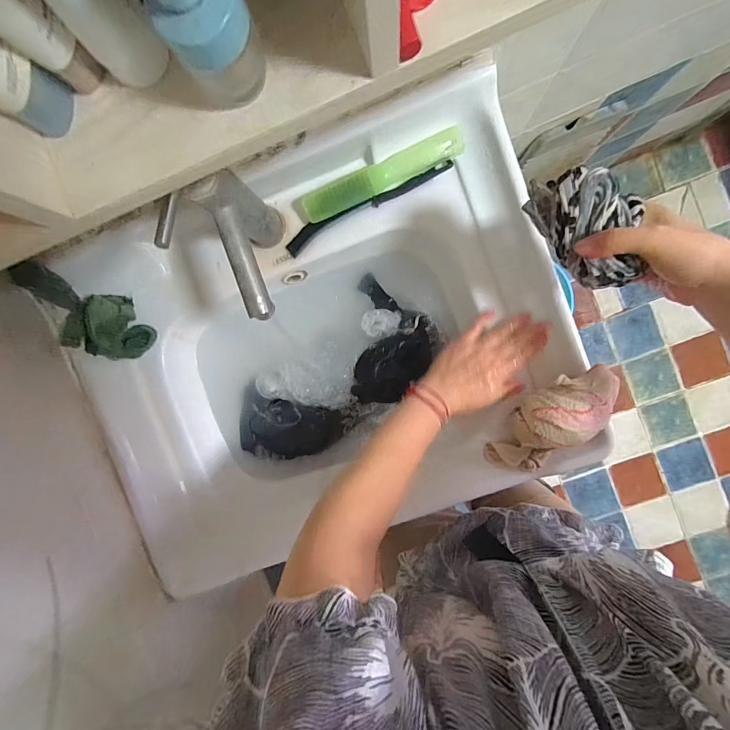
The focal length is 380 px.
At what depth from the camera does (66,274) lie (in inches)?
18.50

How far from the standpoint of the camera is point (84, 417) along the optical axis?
19.60 inches

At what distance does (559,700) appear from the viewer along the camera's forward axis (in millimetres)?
199

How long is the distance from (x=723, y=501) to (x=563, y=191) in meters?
1.45

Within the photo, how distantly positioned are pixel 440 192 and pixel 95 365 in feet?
1.63

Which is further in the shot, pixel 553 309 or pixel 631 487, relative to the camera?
pixel 631 487

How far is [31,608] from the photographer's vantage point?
0.38 m

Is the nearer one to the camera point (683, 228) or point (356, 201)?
point (683, 228)

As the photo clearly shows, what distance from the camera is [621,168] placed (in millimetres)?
1155

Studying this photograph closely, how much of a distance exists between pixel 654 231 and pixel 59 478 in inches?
25.81

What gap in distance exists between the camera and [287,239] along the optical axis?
49.2 cm

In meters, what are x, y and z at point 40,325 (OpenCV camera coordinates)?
(-0.406, -0.050, 0.474)

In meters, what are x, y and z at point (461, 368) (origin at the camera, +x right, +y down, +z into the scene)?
(0.117, 0.004, 0.459)

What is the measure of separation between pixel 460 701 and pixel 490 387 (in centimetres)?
31.0

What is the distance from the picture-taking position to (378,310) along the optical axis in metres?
0.54

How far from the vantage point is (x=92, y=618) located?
419 mm

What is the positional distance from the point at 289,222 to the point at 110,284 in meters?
0.25

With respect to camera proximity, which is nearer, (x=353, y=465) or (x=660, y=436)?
(x=353, y=465)

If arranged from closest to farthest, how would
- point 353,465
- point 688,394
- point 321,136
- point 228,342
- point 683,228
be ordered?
point 683,228 → point 353,465 → point 321,136 → point 228,342 → point 688,394

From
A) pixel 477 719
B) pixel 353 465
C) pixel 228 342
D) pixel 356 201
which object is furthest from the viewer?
pixel 228 342

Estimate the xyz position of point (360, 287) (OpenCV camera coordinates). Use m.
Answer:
(-0.006, -0.114, 0.554)

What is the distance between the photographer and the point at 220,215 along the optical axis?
353 millimetres

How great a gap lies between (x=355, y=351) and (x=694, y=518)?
137.1 centimetres
